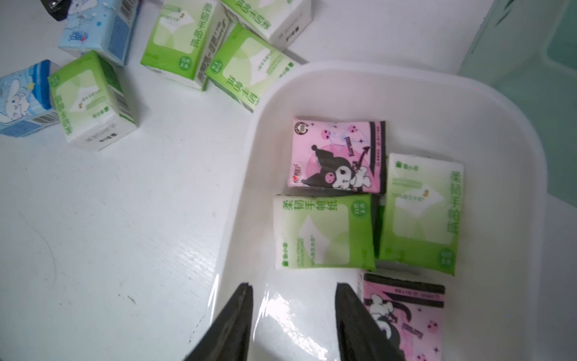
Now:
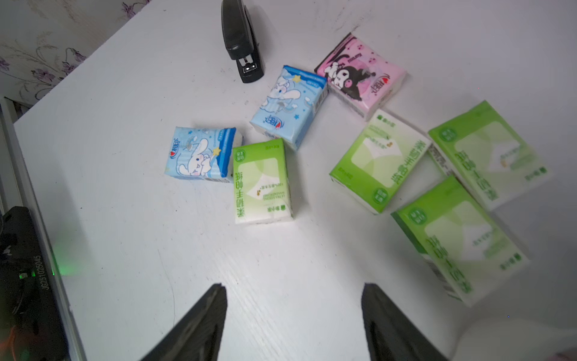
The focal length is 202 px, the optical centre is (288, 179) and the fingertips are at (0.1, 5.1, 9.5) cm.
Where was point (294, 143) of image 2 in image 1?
[110, 53]
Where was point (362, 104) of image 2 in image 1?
out of view
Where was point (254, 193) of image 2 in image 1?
[77, 108]
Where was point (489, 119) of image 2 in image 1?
out of view
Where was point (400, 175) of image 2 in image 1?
[197, 39]
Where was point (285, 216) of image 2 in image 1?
[112, 117]
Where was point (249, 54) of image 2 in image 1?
out of view
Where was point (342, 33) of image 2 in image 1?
out of view
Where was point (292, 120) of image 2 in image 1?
[96, 28]
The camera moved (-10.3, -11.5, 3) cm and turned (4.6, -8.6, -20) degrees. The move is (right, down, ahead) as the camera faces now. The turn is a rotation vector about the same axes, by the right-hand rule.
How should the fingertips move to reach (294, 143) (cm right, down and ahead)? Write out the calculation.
Same point in image 1: (110, 53)
Lens distortion: small
Corrected for the turn = (110, 53) rotated by (-4.6, 8.6, 20) degrees = (206, 44)
Disparity in y = 44 - 143 = -99 px
Pixels from centre = 44 - 179 = -135 px
Depth = (focal length · move down - pixels from centre · move ahead) / disparity = (202 · (-11.5) - (-135) · 3) / (-99) = (-2323 - (-405)) / (-99) = -1918 / (-99) = 19.4 cm
Right of the camera ≈ 0.6 cm
Down from the camera ≈ -3.2 cm
From the fingertips = (right, down, depth) - fingertips = (0.6, -3.2, 19.4) - (0.1, 5.1, 9.5) = (0.5, -8.3, 9.9) cm
Between the fingers? no
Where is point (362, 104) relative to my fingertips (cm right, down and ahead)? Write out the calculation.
Same point in image 1: out of view, so can't triangulate
Estimated depth ≈ 19.1 cm
Right of the camera ≈ 7.0 cm
Down from the camera ≈ -6.6 cm
From the fingertips = (right, down, depth) - fingertips = (7.0, -6.6, 19.1) - (0.1, 5.1, 9.5) = (6.9, -11.7, 9.6) cm
Between the fingers? no
